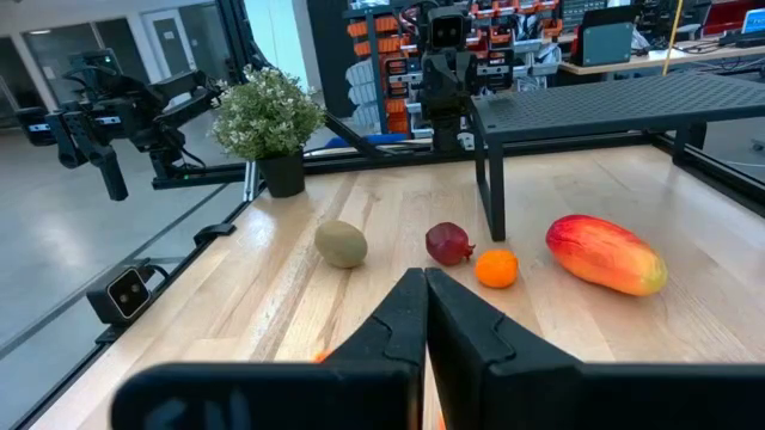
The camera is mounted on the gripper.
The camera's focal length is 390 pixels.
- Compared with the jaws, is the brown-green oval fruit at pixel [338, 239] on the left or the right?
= left
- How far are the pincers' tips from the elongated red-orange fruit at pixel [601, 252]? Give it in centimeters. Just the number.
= 30.7
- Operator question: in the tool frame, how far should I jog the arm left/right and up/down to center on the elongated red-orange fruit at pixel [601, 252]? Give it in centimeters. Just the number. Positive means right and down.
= 18.8, 9.8
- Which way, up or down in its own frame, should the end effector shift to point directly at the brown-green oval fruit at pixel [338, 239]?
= down
